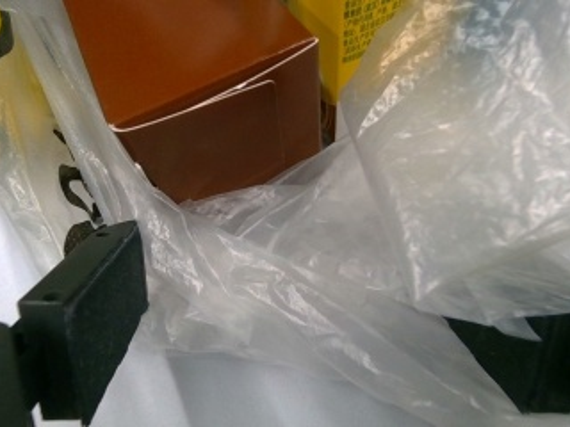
Operator: Measure the straight-line distance from the spot at [164, 315] to the spot at [138, 369]. In millimetres, please.
Robot: 20
Operator: How far away from the viewer does the spot at [164, 315] sit? In millimetres, please.
Robot: 90
Operator: How long would a straight line from the spot at [289, 285] to the spot at [565, 397] be? In millimetres, please.
Robot: 53
Operator: Checking: how far is the spot at [146, 401] from my camera right now? In millimetres, please.
Robot: 97
Operator: Which is closer: the spot at [565, 397], the spot at [289, 285]?
Robot: spot at [565, 397]
